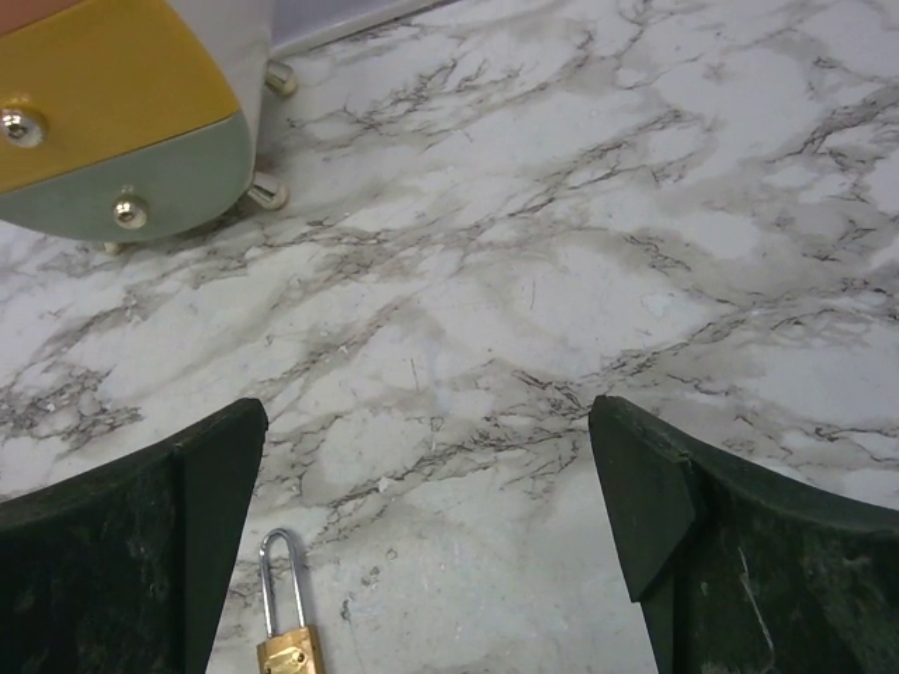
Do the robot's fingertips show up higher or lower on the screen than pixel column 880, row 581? higher
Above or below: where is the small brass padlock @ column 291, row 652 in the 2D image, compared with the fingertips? below
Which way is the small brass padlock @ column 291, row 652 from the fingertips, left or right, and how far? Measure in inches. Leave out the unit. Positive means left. 2.9
